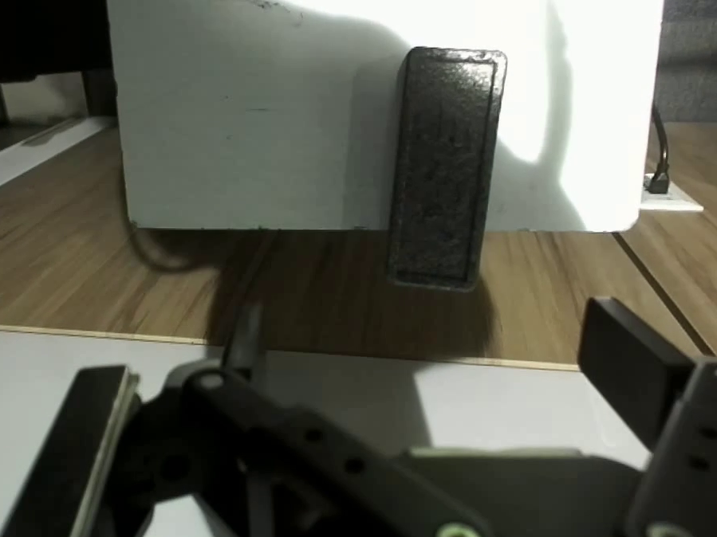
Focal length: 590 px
- point (449, 189) or point (94, 174) farther away: point (94, 174)
- camera-to-point (286, 303) distance: 61.1 centimetres
- distance point (137, 161) to point (582, 88): 26.3 centimetres
- point (582, 88) depth value: 32.0 centimetres
- estimated 3D distance, point (94, 174) to point (286, 303): 55.2 centimetres
- point (145, 14) camera range: 33.0 centimetres
- larger camera distance point (583, 383) or point (137, 161): point (583, 383)
- point (583, 383) / point (449, 189) distance: 27.1 centimetres
